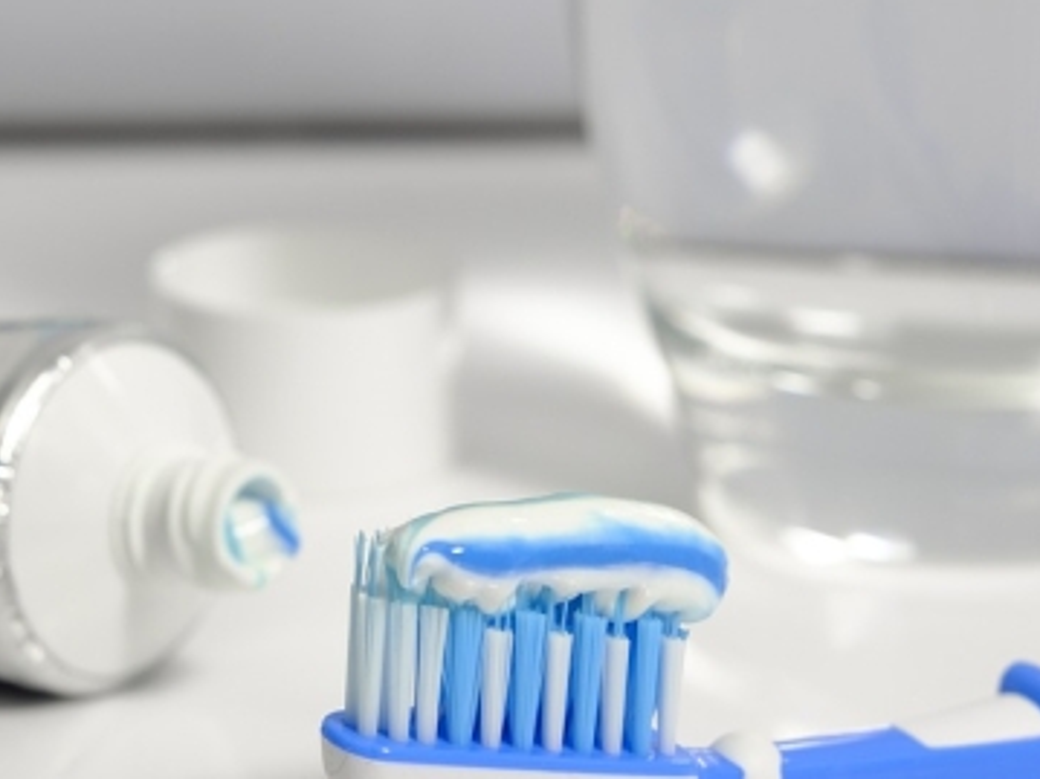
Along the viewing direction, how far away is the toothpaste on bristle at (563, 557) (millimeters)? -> Around 312mm
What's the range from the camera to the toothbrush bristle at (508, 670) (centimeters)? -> Around 31.7cm
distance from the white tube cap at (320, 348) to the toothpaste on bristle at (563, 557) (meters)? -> Around 0.095m
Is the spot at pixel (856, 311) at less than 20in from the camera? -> Yes
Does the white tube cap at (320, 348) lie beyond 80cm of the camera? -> No
